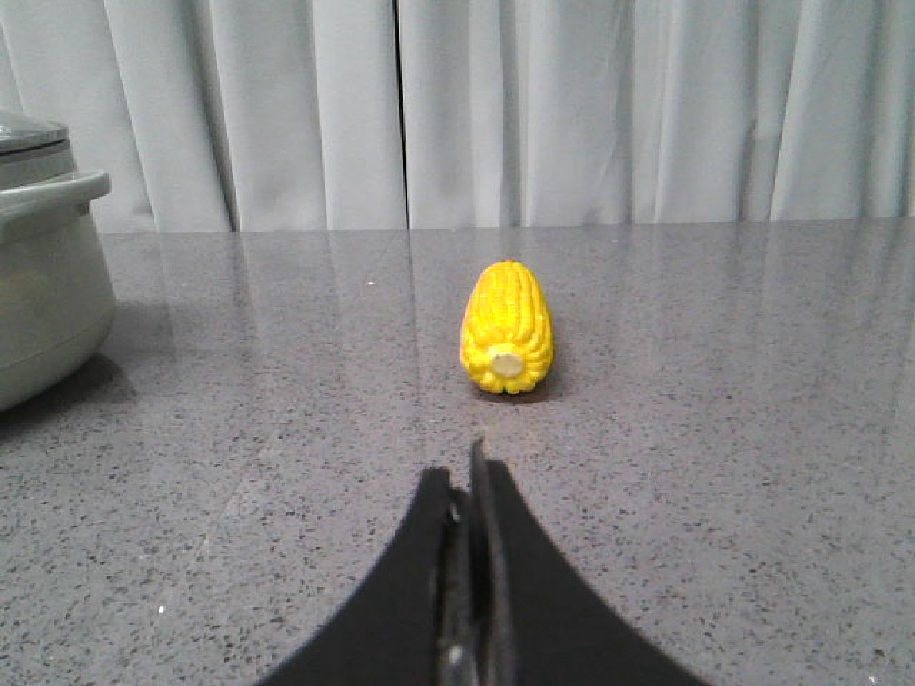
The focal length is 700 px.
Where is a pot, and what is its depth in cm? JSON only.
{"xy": [45, 270], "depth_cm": 36.7}
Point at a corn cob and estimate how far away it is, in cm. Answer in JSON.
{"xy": [506, 325], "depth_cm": 37.4}
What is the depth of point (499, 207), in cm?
76.2
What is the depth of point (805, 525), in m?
0.274
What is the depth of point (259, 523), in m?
0.287
